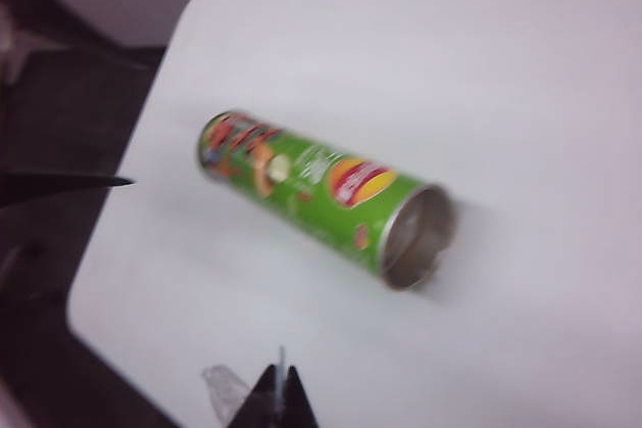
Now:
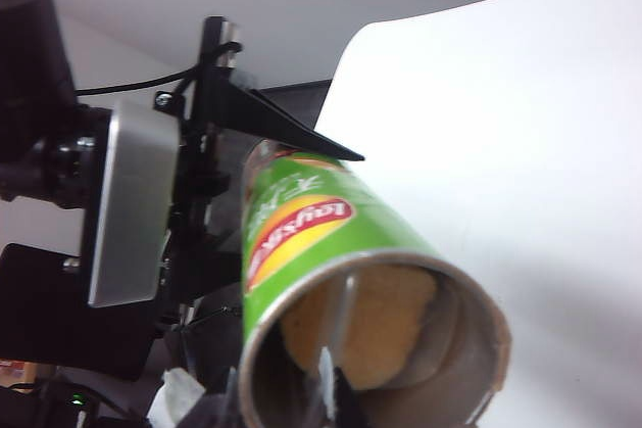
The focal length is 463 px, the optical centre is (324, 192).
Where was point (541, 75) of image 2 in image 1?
[393, 45]
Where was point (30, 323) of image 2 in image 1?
out of view
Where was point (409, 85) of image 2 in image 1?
[263, 47]
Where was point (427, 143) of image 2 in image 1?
[281, 107]
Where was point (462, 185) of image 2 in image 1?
hidden
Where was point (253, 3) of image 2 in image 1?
out of view
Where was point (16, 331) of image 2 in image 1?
out of view
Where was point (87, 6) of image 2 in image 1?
out of view
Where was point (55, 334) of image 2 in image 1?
out of view
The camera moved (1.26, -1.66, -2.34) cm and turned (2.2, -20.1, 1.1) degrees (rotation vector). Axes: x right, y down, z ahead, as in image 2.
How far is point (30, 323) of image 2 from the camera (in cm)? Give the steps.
Match in image 1: out of view, so can't triangulate
Depth by eye: about 133.8 cm
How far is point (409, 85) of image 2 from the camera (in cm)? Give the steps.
Match in image 1: (263, 47)
Lens distortion: small
With the camera's turn undone = (263, 47) rotated by (-2.2, 20.1, -1.1) degrees = (425, 64)
Parallax in y = 64 - 85 = -21 px
Pixels from centre = 64 - 192 = -128 px
Depth = (focal length * move down - pixels from centre * move ahead) / parallax = (463 * (-1.66) - (-128) * (-2.34)) / (-21) = (-768.58 - 299.52) / (-21) = -1068.1 / (-21) = 50.9 cm
